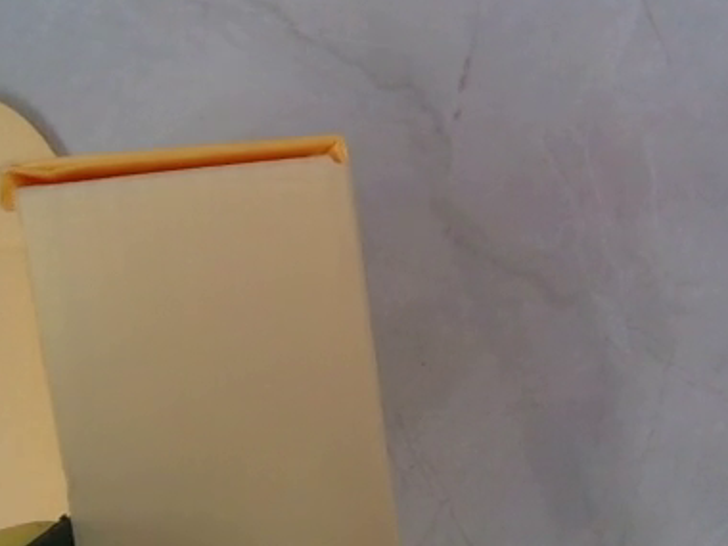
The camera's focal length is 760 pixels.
How far from the camera would you say the upright panel @ <211, 447> is? A rough figure will do.

10 centimeters

distance from camera to point <382, 135>? A rough figure will do.

20 centimeters

Point <303, 506> is how far from the camera? A rough figure will do.

10 centimeters

Looking from the camera, how much further away is point <709, 211> than point <215, 472>? A rough figure will do.

12 centimeters

From the camera, how far is point <205, 165>? A rough figure will do.

10 centimeters

